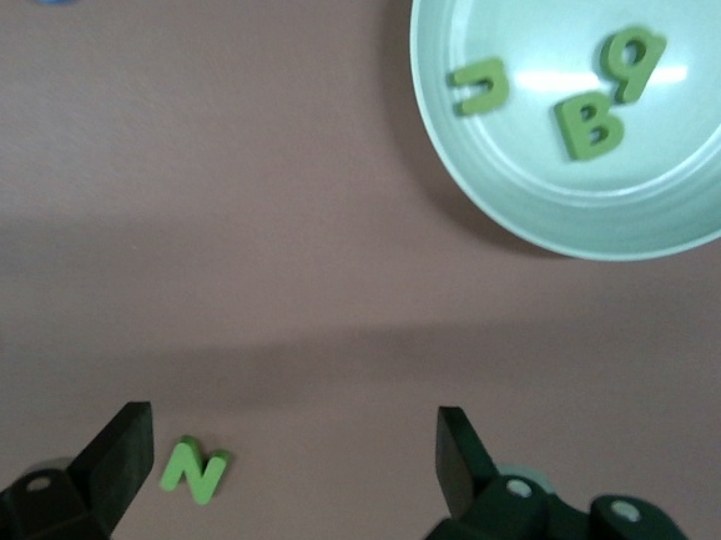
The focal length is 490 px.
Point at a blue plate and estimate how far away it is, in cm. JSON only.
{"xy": [539, 6], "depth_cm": 22.6}
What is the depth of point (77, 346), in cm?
26.2
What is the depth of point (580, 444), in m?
0.268
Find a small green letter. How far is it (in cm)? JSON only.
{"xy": [591, 131], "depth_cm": 23.3}
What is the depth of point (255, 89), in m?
0.238
